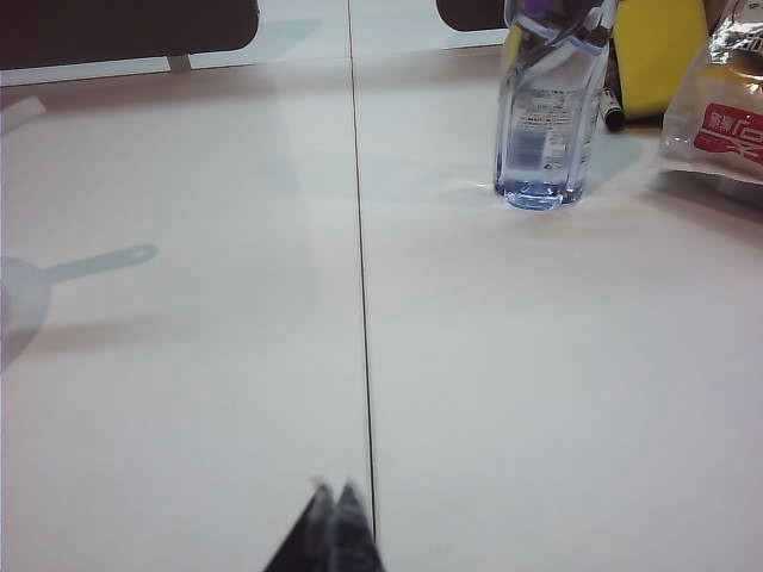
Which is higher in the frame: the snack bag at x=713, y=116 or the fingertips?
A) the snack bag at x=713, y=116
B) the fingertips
A
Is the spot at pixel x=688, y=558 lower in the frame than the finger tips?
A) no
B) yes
B
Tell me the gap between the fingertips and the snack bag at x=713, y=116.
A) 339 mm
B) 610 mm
A
